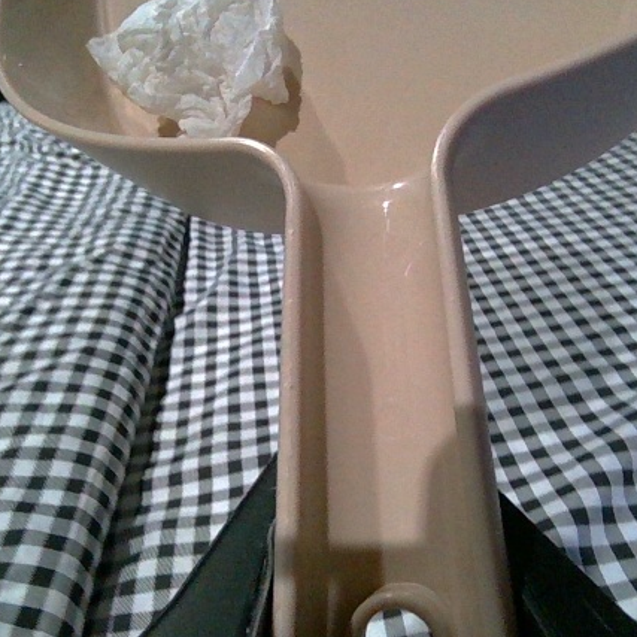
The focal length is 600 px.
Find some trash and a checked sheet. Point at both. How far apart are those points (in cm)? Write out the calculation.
Trash: at (197, 57), depth: about 18.5 cm
Checked sheet: at (6, 413), depth: about 37.9 cm
Offset in the image plane: about 21.0 cm
Depth offset = 37.9 - 18.5 = 19.4 cm
Total distance = sqrt(offset in the image plane^2 + depth offset^2) = sqrt(21.0^2 + 19.4^2) = 28.6 cm
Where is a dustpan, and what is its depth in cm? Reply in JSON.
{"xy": [378, 354], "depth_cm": 10.1}
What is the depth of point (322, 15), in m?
0.191
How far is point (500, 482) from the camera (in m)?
0.373
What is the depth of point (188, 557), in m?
0.359
